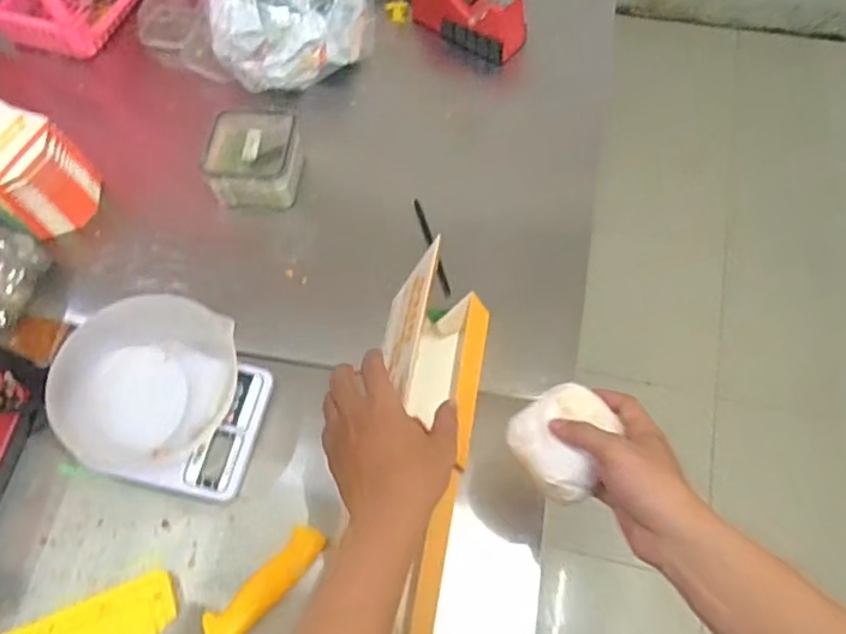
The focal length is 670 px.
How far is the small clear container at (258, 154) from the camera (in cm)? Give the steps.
Endpoints: (201, 161), (303, 161)
Physical size ≈ 12.4 cm
Apparent size = 303 − 201 = 102 px
Depth = focal length × physical size / apparent size = 670 × 12.4 / 102 = 81.5 cm
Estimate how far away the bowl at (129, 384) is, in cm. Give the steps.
Endpoints: (45, 384), (236, 384)
Physical size ≈ 19.1 cm
Apparent size = 236 − 45 = 191 px
Depth = focal length × physical size / apparent size = 670 × 19.1 / 191 = 67.0 cm
